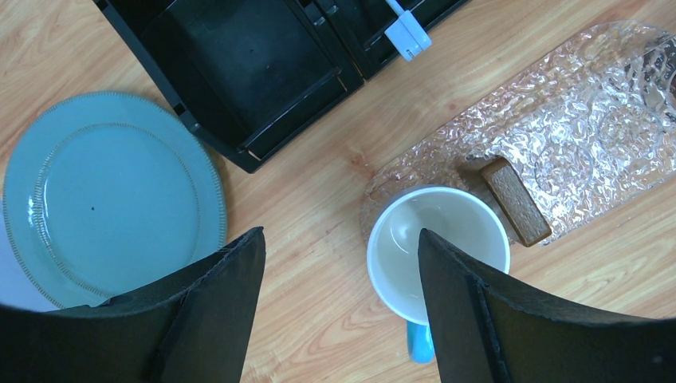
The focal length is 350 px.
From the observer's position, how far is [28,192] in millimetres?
329

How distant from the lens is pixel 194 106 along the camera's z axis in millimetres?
253

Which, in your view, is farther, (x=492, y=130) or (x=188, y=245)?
(x=188, y=245)

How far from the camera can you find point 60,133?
1.055 feet

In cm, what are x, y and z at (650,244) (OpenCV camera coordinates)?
(25.8, 4.2, 28.6)

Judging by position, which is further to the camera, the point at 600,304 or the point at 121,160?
the point at 121,160

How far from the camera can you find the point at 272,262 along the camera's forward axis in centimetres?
32.5

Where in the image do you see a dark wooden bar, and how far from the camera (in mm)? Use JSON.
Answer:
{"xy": [517, 201], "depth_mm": 215}

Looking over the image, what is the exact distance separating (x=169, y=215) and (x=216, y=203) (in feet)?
0.178

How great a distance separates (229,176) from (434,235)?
0.776 ft

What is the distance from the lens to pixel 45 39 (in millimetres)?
327

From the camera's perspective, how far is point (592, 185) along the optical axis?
285mm

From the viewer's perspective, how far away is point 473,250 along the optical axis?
0.223 metres

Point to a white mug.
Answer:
[400, 257]

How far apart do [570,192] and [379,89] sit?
183 millimetres

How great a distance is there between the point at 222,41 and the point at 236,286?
0.270 m

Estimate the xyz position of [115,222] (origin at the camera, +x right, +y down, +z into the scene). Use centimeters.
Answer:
(-22.1, 2.7, 33.1)

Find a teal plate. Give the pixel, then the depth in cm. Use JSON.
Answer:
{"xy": [104, 199], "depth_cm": 33.0}

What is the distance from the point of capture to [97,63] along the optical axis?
32.4 cm

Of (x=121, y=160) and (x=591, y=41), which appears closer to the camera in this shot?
(x=591, y=41)
